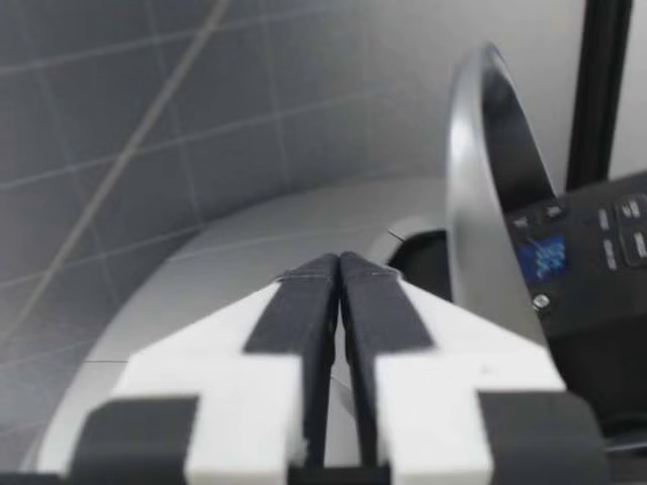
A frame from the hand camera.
Q1. Quick one: depth of the spot at (90, 105)?
A1. 28.1 centimeters.

Q2. what's the real distance the spot at (79, 300) to the spot at (90, 105)
A2. 9.9 centimeters.

Q3. how far is it the spot at (605, 26) to the spot at (372, 325)
A3. 34.7 centimeters.

Q4. The spot at (29, 227) — depth?
A4. 29.4 centimeters.

Q5. Where along the depth axis is the spot at (79, 300), counting from the camera?
A5. 32.0 centimeters.

Q6. For my depth test, please say which of the spot at (437, 349) and the spot at (156, 26) is the farther object.
A6. The spot at (156, 26).

Q7. Which one is deeper in the image, the spot at (372, 325) or the spot at (605, 26)?
A7. The spot at (605, 26).

Q8. If I drew a straight line from the spot at (156, 26) to the spot at (437, 349), how long would it be?
A8. 25.0 centimeters.

